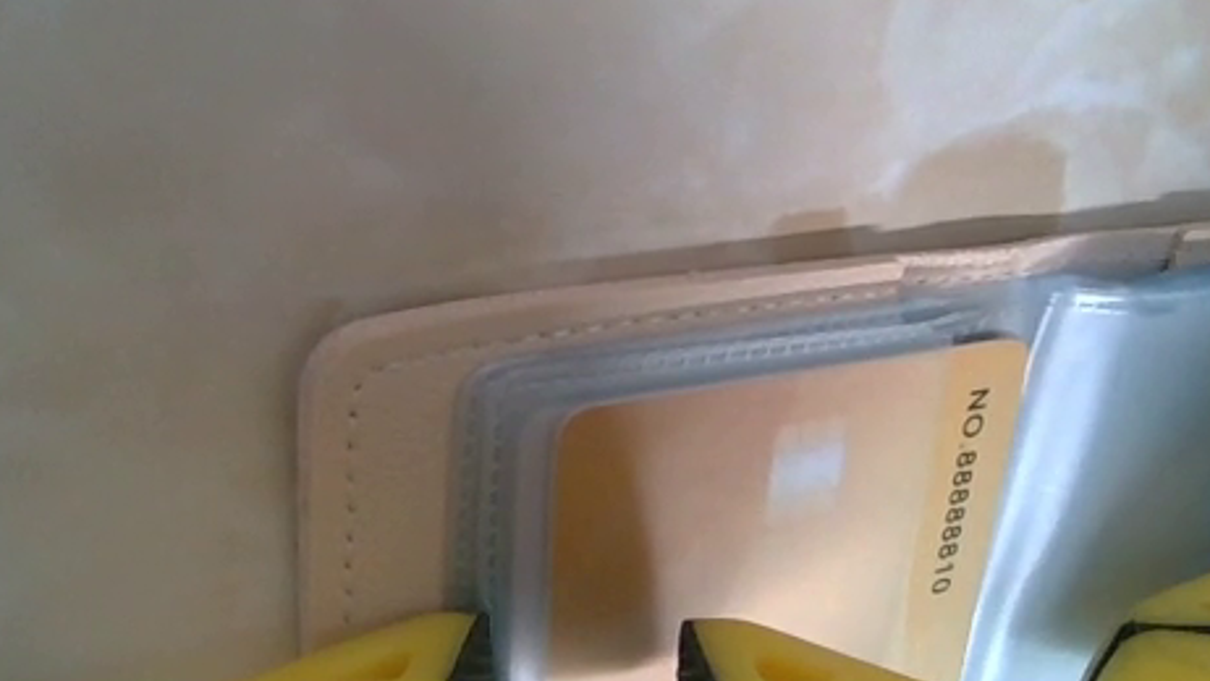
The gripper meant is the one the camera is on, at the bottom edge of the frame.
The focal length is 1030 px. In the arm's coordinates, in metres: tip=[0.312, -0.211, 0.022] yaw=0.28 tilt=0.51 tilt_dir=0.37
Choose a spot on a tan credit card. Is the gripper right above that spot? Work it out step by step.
Tan credit card: pixel (818, 501)
Spot straight below the gripper: (573, 648)
Offset right in the image ≈ 0.027 m
Offset up in the image ≈ 0.009 m
Image right, in the arm's axes = (cos(yaw), sin(yaw)) = (cos(0.28), sin(0.28)) = (0.961, 0.276)
Image up, in the arm's axes = (-sin(yaw), cos(yaw)) = (-0.276, 0.961)
Move = offset right × image right + offset up × image up = 0.027 × (0.961, 0.276) + 0.009 × (-0.276, 0.961) = (0.023, 0.016) m
Goal = tip + move = (0.312, -0.211) + (0.023, 0.016) = (0.335, -0.195) m
Length of the move = √(0.023² + 0.016²) = 0.028 m
Lined up (within 0.02 m)? 0.028 ≥ 0.02, so no
